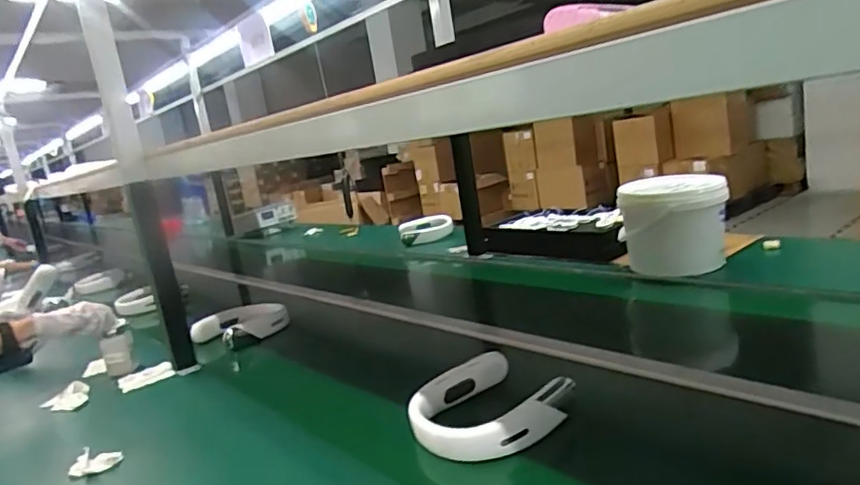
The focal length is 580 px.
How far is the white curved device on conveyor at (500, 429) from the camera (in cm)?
78.9
